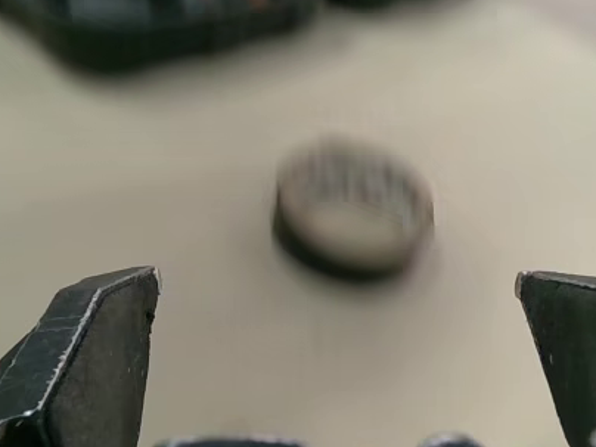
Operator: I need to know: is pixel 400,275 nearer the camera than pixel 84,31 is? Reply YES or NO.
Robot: YES.
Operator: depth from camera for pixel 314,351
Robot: About 15.1cm.
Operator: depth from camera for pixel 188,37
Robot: About 24.0cm.
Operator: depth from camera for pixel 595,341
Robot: About 8.0cm.
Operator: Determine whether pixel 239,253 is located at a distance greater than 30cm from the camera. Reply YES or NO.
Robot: NO.
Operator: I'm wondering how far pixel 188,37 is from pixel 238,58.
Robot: About 2.2cm.
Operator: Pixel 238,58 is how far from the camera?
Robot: About 25.0cm.
